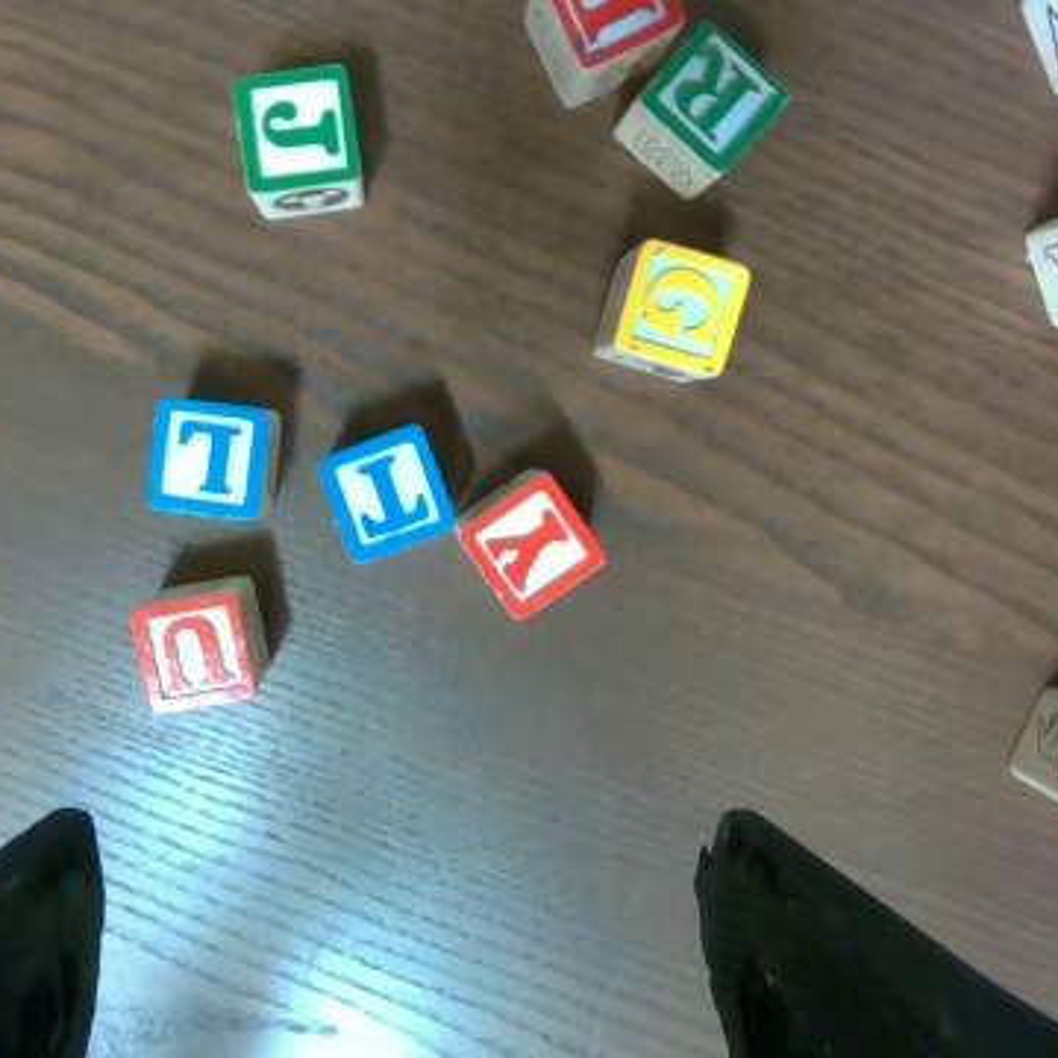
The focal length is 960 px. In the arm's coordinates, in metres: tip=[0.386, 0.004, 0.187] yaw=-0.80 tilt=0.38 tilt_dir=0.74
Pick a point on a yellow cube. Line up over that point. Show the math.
Yellow cube: at (677, 289)
Spot straight below the gripper: (382, 590)
Offset right in the picture ≈ 0.076 m
Offset up in the picture ≈ 0.085 m
Picture right, in the arm's axes = (cos(yaw), sin(yaw)) = (cos(-0.80), sin(-0.80)) = (0.697, -0.717)
Picture up, in the arm's axes = (-sin(yaw), cos(yaw)) = (0.717, 0.697)
Move = offset right × picture right + offset up × picture up = 0.076 × (0.697, -0.717) + 0.085 × (0.717, 0.697) = (0.114, 0.005) m
New position = tip + move = (0.386, 0.004) + (0.114, 0.005) = (0.500, 0.009) m
Length of the move = √(0.114² + 0.005²) = 0.114 m
Lined up before moving (within 0.02 m)? 0.114 ≥ 0.02, so no
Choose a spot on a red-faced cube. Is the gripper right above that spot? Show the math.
Red-faced cube: at (201, 621)
Spot straight below the gripper: (382, 590)
Offset right in the picture ≈ -0.050 m
Offset up in the picture ≈ -0.006 m
Picture right, in the arm's axes = (cos(yaw), sin(yaw)) = (cos(-0.80), sin(-0.80)) = (0.697, -0.717)
Picture up, in the arm's axes = (-sin(yaw), cos(yaw)) = (0.717, 0.697)
Move = offset right × picture right + offset up × picture up = -0.050 × (0.697, -0.717) + (-0.006) × (0.717, 0.697) = (-0.039, 0.032) m
New position = tip + move = (0.386, 0.004) + (-0.039, 0.032) = (0.347, 0.036) m
Length of the move = √((-0.039)² + 0.032²) = 0.050 m
Lined up (within 0.02 m)? 0.050 ≥ 0.02, so no
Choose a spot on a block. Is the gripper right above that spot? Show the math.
Block: at (292, 104)
Spot straight below the gripper: (382, 590)
Offset right in the picture ≈ -0.026 m
Offset up in the picture ≈ 0.131 m
Picture right, in the arm's axes = (cos(yaw), sin(yaw)) = (cos(-0.80), sin(-0.80)) = (0.697, -0.717)
Picture up, in the arm's axes = (-sin(yaw), cos(yaw)) = (0.717, 0.697)
Move = offset right × picture right + offset up × picture up = -0.026 × (0.697, -0.717) + 0.131 × (0.717, 0.697) = (0.076, 0.110) m
New position = tip + move = (0.386, 0.004) + (0.076, 0.110) = (0.462, 0.114) m
Length of the move = √(0.076² + 0.110²) = 0.134 m
Lined up (within 0.02 m)? 0.134 ≥ 0.02, so no
